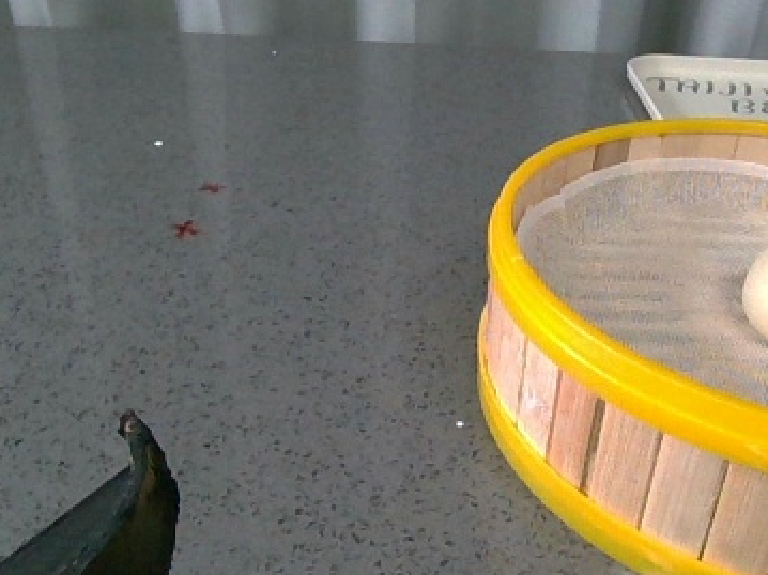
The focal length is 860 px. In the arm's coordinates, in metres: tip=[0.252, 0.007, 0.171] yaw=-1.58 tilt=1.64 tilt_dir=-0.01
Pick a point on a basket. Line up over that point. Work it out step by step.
Basket: pixel (741, 503)
Spot straight below the gripper: below the picture
Gap right in the picture ~ 0.067 m
Gap up in the picture ~ 0.089 m
Picture right, in the arm's axes = (cos(yaw), sin(yaw)) = (cos(-1.58), sin(-1.58)) = (-0.009, -1.000)
Picture up, in the arm's axes = (-sin(yaw), cos(yaw)) = (1.000, -0.009)
Move = gap right * picture right + gap up * picture up = 0.067 * (-0.009, -1.000) + 0.089 * (1.000, -0.009) = (0.088, -0.068) m
New position = tip + move = (0.252, 0.007) + (0.088, -0.068) = (0.340, -0.061) m
Length of the move = sqrt(0.088**2 + (-0.068)**2) = 0.111 m
Already lined up (within 0.02 m)? 0.111 >= 0.02, so no
